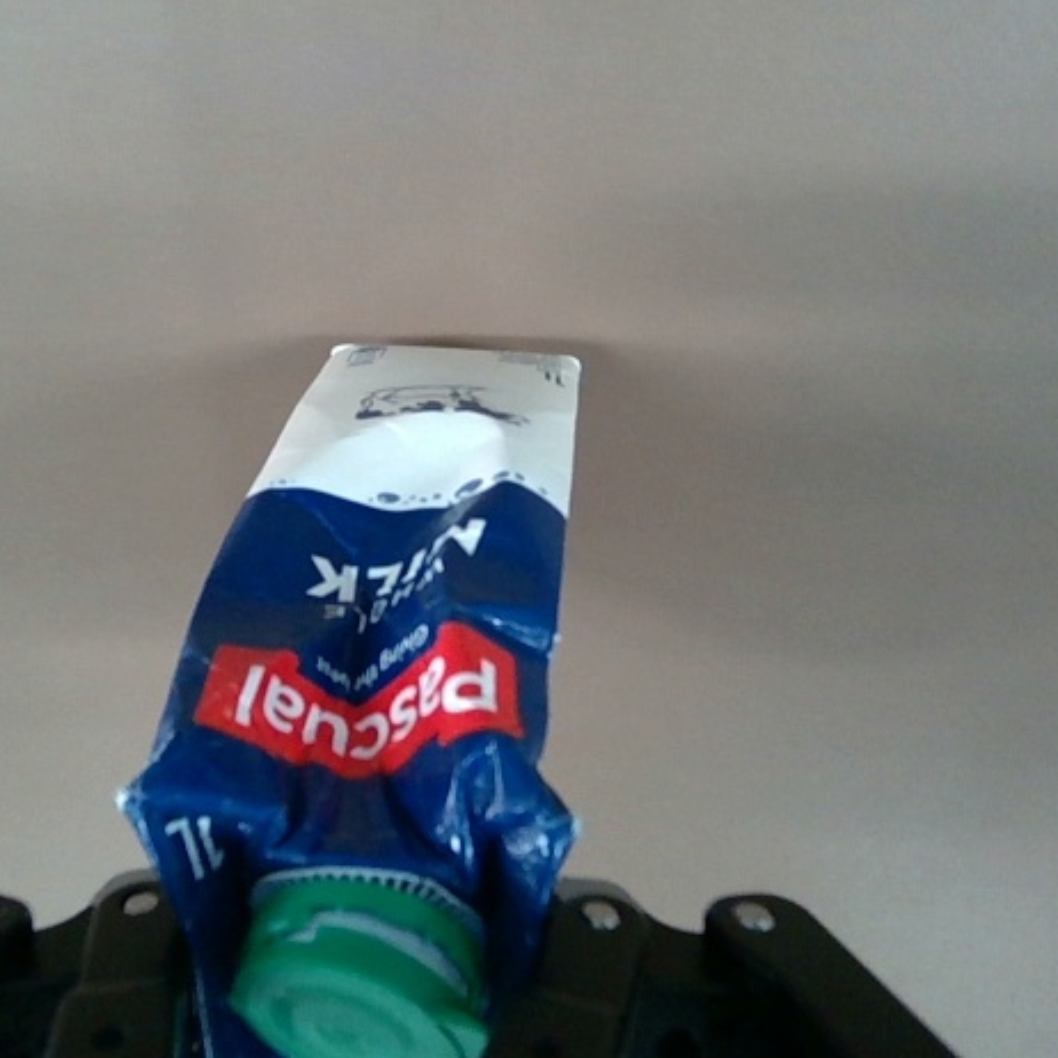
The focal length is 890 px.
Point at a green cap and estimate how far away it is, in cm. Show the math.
Position in the image: (360, 969)
Opposite edges: (239, 967), (479, 967)
Span in the image = 479 - 239 = 240 px
True span ≈ 2.8 cm
Distance = focal length * true span / span in the image = 890 * 2.8 / 240 = 10.4 cm
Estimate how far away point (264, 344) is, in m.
0.31
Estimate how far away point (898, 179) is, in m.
0.27
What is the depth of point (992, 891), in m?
0.40
